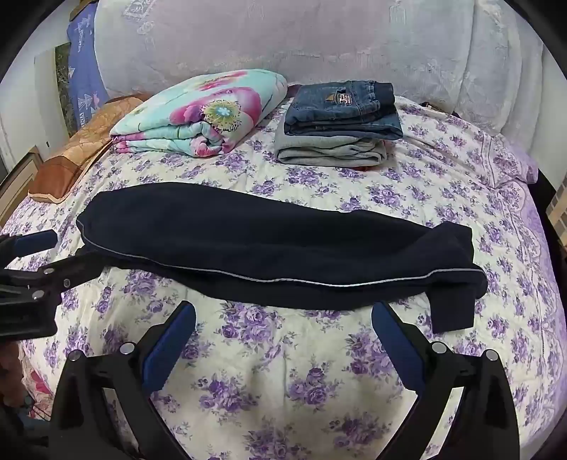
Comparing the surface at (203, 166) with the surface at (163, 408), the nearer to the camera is the surface at (163, 408).
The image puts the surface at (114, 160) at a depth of 17.3 inches.
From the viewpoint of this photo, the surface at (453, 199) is 15.5 inches away.
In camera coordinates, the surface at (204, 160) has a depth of 16.5 inches.
